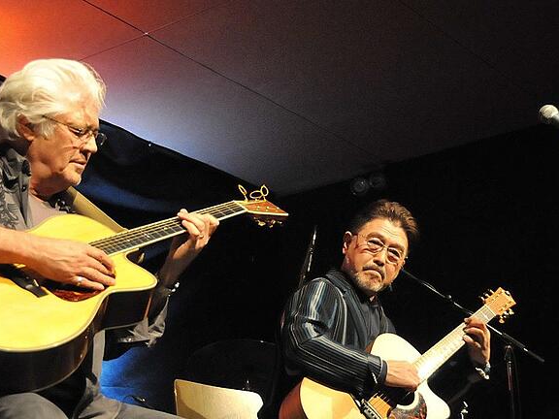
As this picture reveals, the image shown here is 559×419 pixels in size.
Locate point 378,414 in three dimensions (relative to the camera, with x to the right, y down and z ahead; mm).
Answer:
(420, 867, 3098)

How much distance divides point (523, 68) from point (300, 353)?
2462 mm

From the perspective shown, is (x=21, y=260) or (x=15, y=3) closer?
(x=21, y=260)

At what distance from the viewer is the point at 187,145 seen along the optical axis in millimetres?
5696

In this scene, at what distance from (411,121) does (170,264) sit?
3.08 m

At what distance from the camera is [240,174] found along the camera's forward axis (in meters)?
6.26

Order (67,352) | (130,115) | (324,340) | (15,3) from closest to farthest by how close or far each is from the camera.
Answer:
(67,352) → (324,340) → (15,3) → (130,115)

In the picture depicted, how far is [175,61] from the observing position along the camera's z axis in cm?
455

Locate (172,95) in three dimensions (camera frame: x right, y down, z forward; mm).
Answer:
(-732, -778, 4964)

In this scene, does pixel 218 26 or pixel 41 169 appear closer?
pixel 41 169

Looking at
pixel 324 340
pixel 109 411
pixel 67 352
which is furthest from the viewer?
pixel 324 340

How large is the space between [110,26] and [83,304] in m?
2.54

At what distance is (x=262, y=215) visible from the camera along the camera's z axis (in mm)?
3005

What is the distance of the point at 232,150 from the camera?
229 inches

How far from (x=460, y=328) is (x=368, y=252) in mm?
597

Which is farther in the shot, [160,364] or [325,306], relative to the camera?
[160,364]

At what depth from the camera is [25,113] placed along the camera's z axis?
2.49m

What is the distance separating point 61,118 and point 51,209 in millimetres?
330

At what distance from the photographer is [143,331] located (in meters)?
2.62

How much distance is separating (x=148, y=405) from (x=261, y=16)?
2443 millimetres

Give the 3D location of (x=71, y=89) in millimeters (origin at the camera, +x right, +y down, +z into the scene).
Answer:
(-736, -424, 2563)

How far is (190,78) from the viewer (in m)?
4.75

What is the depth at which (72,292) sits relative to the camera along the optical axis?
2098 mm
